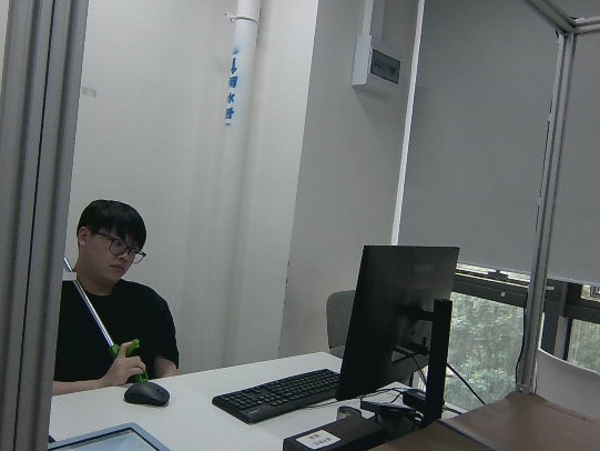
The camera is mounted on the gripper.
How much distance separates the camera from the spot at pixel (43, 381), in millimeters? 489
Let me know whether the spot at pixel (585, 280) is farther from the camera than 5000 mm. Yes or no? No.
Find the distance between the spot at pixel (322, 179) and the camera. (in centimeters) 256.6
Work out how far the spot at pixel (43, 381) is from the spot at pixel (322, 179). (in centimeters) 214.1
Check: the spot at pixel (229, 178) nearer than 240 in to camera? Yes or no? Yes.
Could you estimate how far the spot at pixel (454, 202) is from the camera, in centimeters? 281.1
